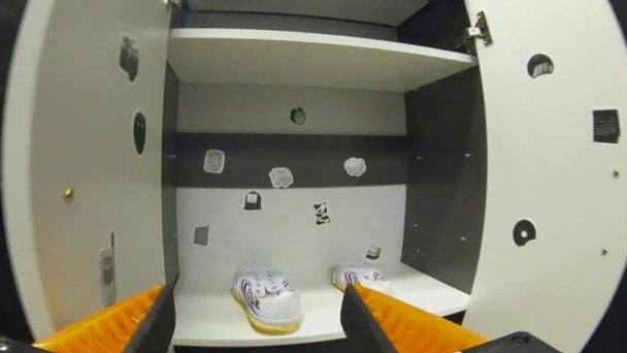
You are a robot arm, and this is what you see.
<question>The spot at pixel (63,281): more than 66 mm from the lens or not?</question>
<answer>Yep.</answer>
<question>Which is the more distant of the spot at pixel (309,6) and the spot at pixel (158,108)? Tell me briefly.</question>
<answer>the spot at pixel (309,6)</answer>
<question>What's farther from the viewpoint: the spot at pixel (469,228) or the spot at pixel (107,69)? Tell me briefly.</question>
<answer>The farther one is the spot at pixel (469,228).</answer>
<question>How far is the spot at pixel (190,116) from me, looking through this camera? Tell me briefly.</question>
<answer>Somewhere near 590 mm.</answer>
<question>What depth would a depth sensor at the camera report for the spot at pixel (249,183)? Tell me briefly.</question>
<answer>It's about 631 mm away.</answer>
